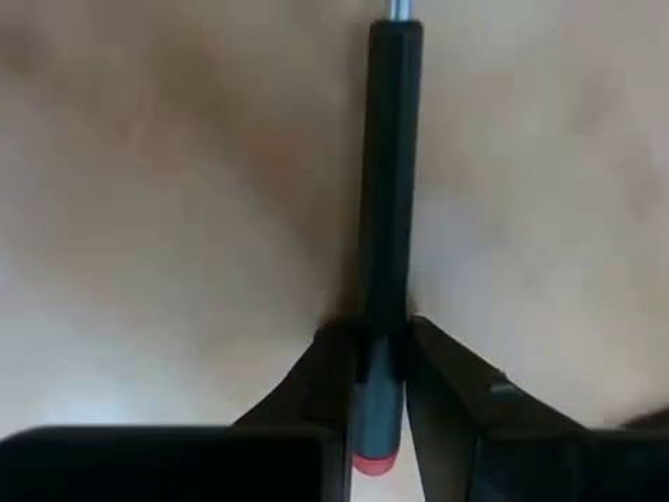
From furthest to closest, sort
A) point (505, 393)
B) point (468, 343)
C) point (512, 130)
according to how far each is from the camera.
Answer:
point (468, 343), point (512, 130), point (505, 393)

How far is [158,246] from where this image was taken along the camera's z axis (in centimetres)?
8.5

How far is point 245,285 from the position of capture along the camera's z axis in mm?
93

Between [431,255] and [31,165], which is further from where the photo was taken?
[431,255]

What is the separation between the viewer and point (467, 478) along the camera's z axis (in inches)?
2.48

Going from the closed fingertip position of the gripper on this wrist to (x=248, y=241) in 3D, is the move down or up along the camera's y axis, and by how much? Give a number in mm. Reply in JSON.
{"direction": "up", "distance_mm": 21}

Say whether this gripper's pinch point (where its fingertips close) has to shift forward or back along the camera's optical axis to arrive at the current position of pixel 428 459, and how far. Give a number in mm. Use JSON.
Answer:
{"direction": "back", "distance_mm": 28}

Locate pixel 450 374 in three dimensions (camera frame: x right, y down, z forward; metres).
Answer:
(0.019, 0.020, 0.073)

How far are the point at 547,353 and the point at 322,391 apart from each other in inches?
3.40

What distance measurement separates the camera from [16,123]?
0.069m

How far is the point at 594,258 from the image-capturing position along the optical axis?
11.2 centimetres

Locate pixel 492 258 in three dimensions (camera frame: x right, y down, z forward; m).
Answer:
(0.037, 0.002, 0.105)

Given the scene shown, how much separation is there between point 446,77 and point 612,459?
6.6 centimetres

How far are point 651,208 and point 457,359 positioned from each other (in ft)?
0.224

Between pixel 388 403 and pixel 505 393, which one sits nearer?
pixel 505 393

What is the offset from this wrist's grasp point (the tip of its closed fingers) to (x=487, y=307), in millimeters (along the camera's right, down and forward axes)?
(27, -5, 3)

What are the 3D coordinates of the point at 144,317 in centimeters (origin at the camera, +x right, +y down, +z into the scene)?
(-3.9, 1.3, 9.2)

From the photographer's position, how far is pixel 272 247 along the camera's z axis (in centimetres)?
9.0

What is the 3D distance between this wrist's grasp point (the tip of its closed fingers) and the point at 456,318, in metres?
0.019

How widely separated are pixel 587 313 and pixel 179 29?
0.389 feet

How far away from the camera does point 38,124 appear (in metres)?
0.070

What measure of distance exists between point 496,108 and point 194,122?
0.183 ft

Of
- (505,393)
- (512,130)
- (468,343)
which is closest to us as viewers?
(505,393)

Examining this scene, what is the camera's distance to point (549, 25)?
8.0 centimetres

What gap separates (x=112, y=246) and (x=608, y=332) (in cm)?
13.0

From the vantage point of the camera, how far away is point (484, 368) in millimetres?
76
